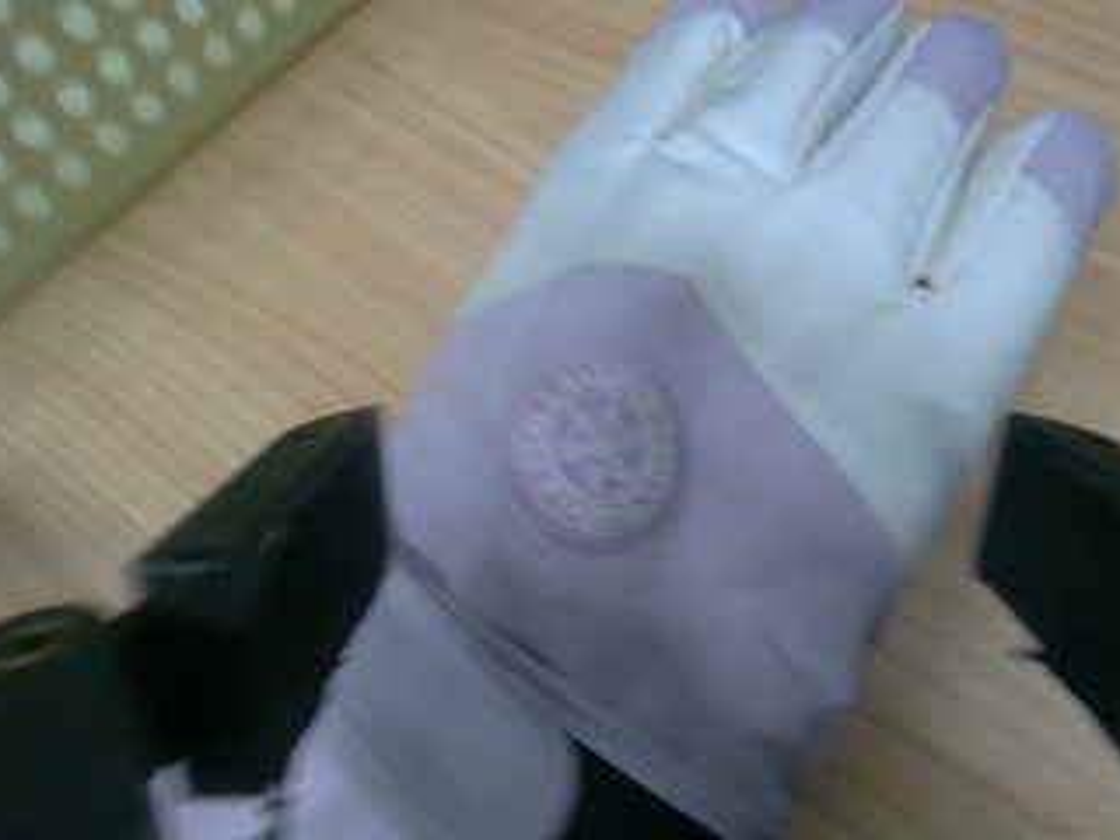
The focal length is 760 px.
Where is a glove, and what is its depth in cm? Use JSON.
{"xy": [747, 341], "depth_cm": 12.7}
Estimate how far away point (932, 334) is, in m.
0.127
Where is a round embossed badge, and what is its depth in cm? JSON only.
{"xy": [596, 456], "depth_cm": 12.1}
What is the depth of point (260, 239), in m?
0.240
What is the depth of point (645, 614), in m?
0.117
